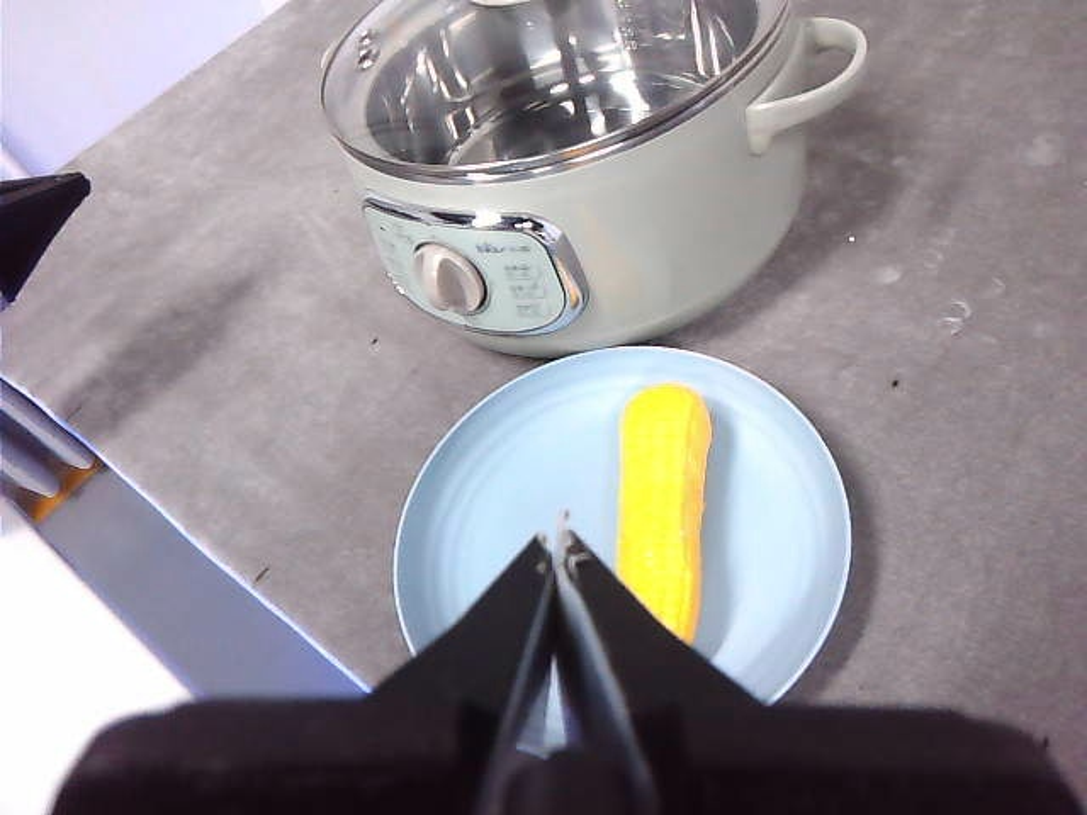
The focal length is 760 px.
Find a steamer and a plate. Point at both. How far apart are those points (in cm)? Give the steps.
Steamer: at (681, 238), depth ≈ 35.1 cm
Plate: at (493, 511), depth ≈ 37.4 cm
Difference in the image plane ≈ 15.6 cm
Depth difference = 37.4 - 35.1 = 2.3 cm
Total distance = √(difference in the image plane² + depth difference²) = √(15.6² + 2.3²) = 15.8 cm
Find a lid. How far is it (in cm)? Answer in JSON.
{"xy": [544, 78], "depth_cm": 47.6}
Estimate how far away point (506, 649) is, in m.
0.09
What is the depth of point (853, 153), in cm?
46.9
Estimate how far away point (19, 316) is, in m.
0.59
